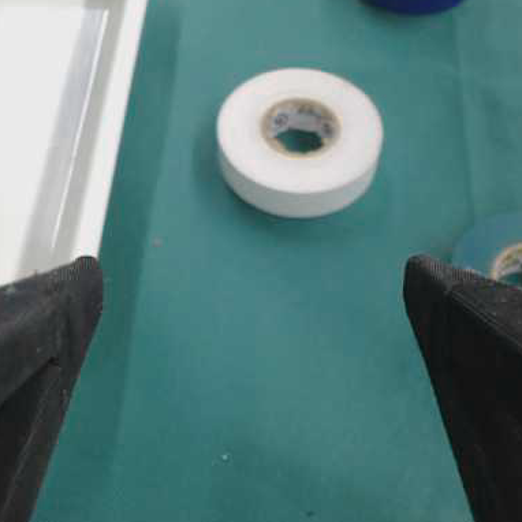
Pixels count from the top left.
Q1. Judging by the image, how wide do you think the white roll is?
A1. approx. 2.9 inches

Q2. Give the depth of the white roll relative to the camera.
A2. approx. 15.1 inches

